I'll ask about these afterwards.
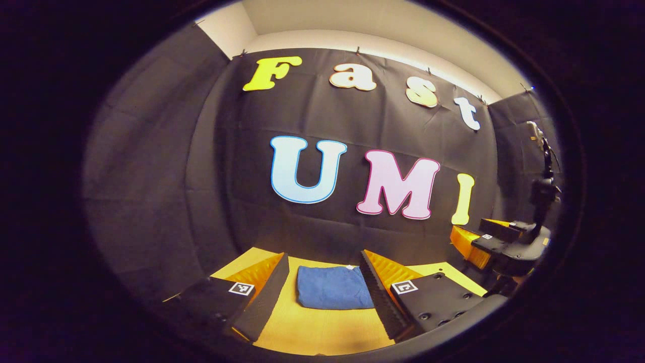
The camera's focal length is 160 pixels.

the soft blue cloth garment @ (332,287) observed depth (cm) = 43.7
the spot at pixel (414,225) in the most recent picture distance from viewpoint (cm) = 60.0
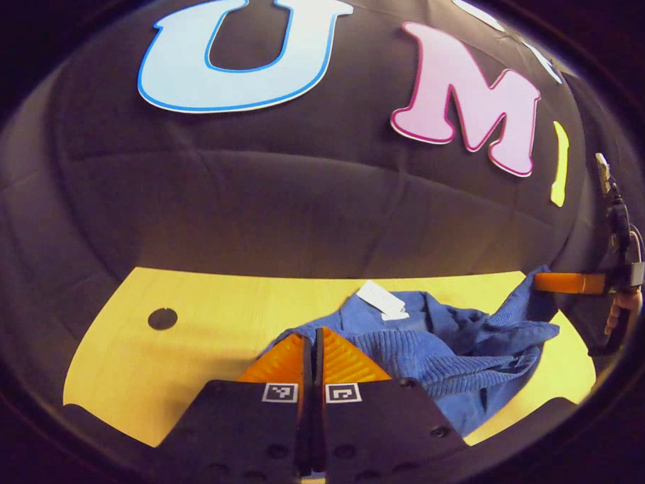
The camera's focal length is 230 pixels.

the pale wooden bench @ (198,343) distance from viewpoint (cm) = 28.4
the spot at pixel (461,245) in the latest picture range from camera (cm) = 45.0
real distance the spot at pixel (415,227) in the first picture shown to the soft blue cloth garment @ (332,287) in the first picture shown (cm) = 44.5
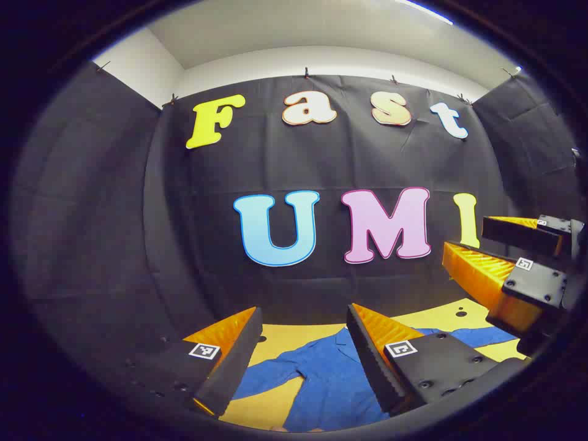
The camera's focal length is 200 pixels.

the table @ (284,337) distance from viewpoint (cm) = 60.0
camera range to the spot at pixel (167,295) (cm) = 66.7
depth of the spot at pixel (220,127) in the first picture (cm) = 61.8
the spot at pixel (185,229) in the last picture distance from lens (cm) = 73.0
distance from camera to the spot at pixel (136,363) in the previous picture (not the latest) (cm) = 21.2
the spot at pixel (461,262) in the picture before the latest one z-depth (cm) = 49.6
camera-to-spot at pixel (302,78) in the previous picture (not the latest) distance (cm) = 20.0
